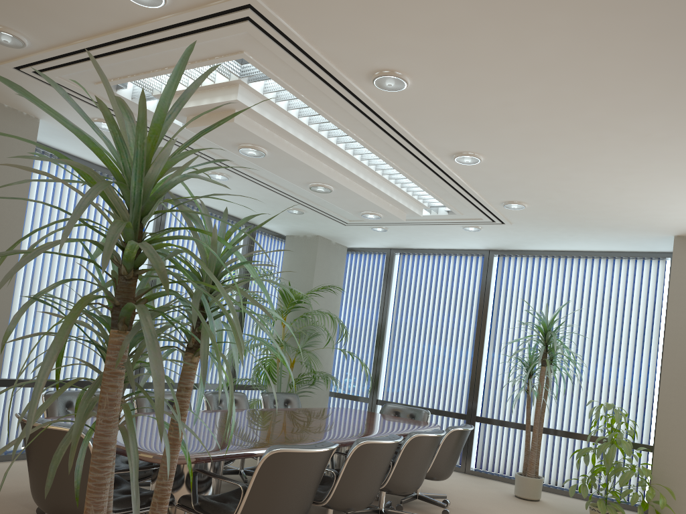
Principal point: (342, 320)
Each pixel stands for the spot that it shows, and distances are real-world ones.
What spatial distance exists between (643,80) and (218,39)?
2.30m

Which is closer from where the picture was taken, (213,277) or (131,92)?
(213,277)

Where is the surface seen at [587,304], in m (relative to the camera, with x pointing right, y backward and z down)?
(3.10, -7.47, -0.19)

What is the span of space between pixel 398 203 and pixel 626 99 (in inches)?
107

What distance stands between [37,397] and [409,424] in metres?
5.33

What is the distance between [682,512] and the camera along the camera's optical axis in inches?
230

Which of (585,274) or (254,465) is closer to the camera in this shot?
(254,465)

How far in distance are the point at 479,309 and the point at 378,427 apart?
315 cm

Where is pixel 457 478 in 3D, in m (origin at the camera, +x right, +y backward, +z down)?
(1.44, -7.47, 2.01)

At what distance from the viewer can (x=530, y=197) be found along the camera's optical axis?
17.9ft

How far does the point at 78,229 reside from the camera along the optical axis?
20.3 feet

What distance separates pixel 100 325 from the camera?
4.65ft

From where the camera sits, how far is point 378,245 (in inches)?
346

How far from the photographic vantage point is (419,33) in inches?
116

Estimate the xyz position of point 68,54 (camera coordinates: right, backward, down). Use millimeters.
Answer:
(-1693, -3645, -1638)

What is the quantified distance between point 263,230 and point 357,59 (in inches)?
210

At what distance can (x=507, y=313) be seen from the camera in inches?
313

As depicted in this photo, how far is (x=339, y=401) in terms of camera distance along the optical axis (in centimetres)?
918

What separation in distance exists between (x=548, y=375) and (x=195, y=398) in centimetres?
447

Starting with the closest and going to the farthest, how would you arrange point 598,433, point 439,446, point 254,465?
point 439,446, point 254,465, point 598,433

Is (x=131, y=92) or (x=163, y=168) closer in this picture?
(x=163, y=168)

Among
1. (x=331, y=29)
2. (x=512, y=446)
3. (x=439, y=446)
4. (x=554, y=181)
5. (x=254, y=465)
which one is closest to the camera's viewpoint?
(x=331, y=29)

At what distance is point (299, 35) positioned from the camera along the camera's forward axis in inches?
122
